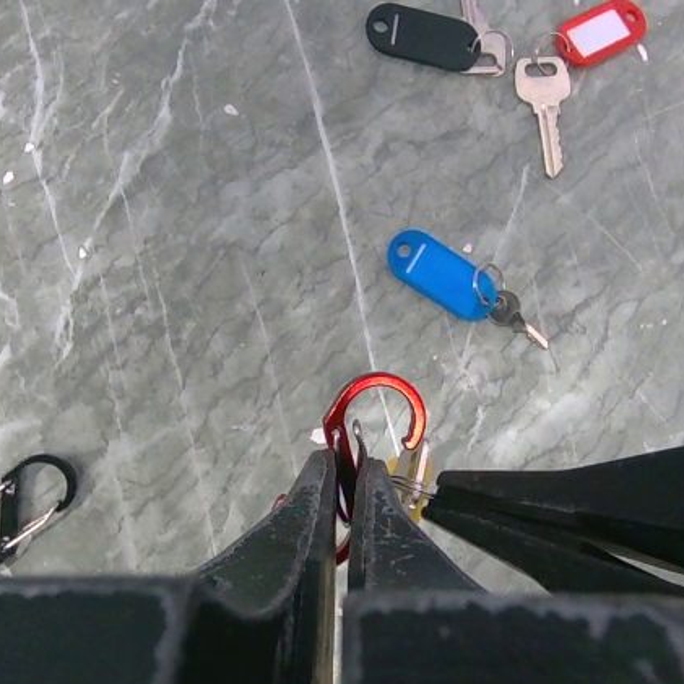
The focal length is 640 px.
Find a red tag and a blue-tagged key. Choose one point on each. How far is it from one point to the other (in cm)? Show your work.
Red tag: at (601, 30), depth ~ 27.9 cm
Blue-tagged key: at (439, 273), depth ~ 25.6 cm
Difference across the image ~ 13.5 cm
Depth difference = 27.9 - 25.6 = 2.3 cm
Straight-line distance = sqrt(difference across the image**2 + depth difference**2) = sqrt(13.5**2 + 2.3**2) = 13.7 cm
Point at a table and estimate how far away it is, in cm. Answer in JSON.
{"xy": [106, 244], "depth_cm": 23.3}
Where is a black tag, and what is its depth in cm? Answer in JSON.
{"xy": [423, 36], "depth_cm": 26.2}
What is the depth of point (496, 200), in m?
0.267
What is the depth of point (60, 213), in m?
0.231
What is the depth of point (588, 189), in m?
0.277
